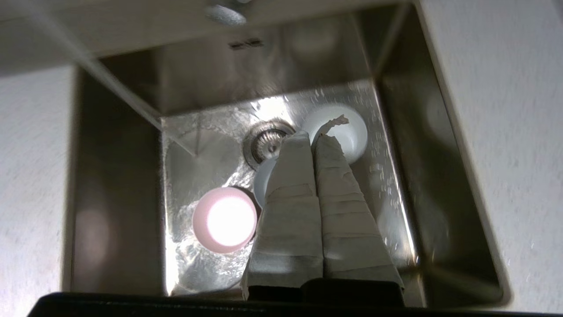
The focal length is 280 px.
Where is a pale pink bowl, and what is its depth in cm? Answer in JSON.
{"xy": [225, 220], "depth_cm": 55.7}
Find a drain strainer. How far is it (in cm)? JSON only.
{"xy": [265, 141], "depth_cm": 59.3}
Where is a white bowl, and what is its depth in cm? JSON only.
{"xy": [347, 129], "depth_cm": 54.1}
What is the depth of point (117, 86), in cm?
48.8
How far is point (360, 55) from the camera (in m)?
0.503
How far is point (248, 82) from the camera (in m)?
0.539
